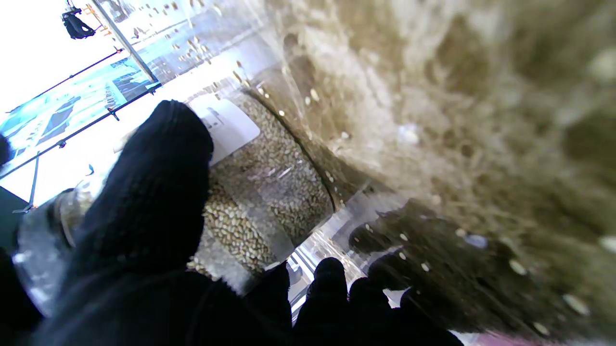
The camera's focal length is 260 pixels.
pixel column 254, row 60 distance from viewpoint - 4 inches
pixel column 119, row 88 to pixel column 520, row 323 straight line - 99 inches
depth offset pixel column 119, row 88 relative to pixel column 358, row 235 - 72 inches
